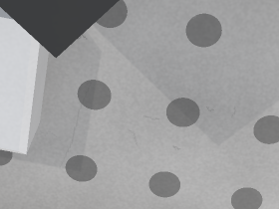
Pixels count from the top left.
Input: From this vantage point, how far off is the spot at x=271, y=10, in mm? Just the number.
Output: 128
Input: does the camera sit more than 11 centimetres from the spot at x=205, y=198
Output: yes
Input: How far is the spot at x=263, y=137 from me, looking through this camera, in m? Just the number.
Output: 0.142
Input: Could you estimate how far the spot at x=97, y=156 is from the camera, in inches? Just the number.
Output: 5.8
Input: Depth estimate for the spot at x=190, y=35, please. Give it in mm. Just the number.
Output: 132
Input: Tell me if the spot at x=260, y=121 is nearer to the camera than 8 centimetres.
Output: no
